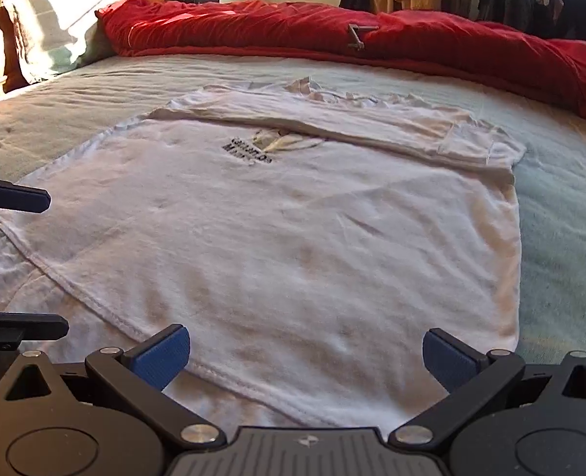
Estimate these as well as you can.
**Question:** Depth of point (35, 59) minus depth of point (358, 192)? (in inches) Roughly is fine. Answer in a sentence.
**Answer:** Relative to the camera, point (35, 59) is deeper than point (358, 192) by 25 in.

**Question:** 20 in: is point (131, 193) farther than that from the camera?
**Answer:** No.

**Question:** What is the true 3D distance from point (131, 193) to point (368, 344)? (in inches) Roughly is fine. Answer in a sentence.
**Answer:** Measured point to point, point (131, 193) and point (368, 344) are 9 in apart.

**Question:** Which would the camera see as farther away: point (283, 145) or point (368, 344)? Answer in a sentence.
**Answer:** For point (283, 145) versus point (368, 344), the deeper object is point (283, 145).

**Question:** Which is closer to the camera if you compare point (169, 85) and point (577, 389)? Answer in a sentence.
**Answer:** When point (169, 85) and point (577, 389) are compared by distance to the camera, the closer is point (577, 389).

